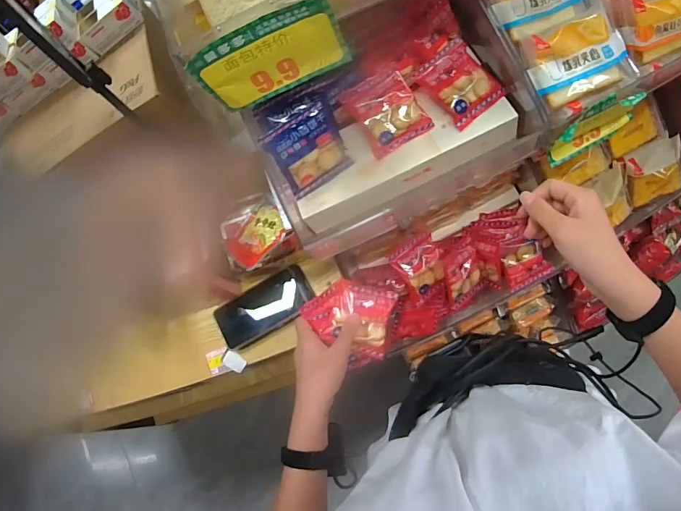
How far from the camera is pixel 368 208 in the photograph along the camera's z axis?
53.3cm

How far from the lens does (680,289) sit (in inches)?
52.03

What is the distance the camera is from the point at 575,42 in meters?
0.403

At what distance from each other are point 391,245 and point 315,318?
0.161 meters

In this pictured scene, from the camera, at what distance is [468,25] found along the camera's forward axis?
0.489 meters

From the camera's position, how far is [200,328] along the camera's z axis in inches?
27.23

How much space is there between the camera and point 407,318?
26.45 inches

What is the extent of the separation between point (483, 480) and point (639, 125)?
59.1 cm

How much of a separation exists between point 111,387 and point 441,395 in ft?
1.911

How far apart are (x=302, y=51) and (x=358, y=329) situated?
329 millimetres

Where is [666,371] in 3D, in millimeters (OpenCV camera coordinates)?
(296, 125, 327)

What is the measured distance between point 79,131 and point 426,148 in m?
0.490

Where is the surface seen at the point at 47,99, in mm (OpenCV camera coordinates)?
(-512, -240, 616)

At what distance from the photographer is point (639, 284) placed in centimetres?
31.8

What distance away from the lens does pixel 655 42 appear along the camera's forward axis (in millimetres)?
400

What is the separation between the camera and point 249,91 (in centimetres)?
40.9

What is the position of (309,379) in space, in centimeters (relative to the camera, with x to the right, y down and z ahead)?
(-3.5, 14.0, 48.7)

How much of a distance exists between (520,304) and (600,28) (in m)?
0.481
